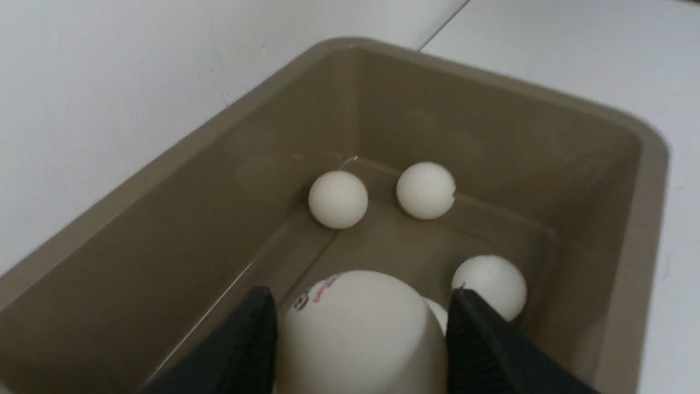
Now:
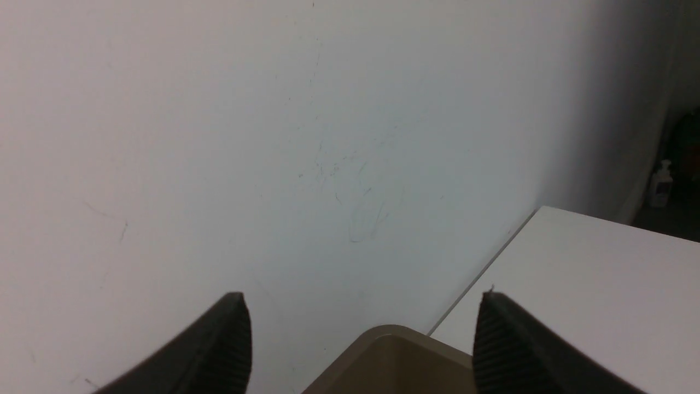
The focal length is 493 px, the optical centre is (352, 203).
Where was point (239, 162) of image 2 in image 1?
out of view
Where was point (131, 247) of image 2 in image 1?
out of view
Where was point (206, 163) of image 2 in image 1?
out of view
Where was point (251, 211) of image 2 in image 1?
out of view
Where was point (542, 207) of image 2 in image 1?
out of view
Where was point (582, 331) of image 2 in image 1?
[561, 76]
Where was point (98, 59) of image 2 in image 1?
out of view
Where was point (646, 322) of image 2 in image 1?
[629, 67]
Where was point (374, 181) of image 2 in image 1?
out of view
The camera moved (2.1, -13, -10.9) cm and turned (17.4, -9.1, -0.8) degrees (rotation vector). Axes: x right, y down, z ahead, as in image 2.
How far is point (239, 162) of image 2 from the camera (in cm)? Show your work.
In image 1: out of view, so can't triangulate
Depth by eye: about 29.4 cm
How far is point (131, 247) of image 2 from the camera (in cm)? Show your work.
In image 1: out of view, so can't triangulate
Depth by eye: about 25.3 cm
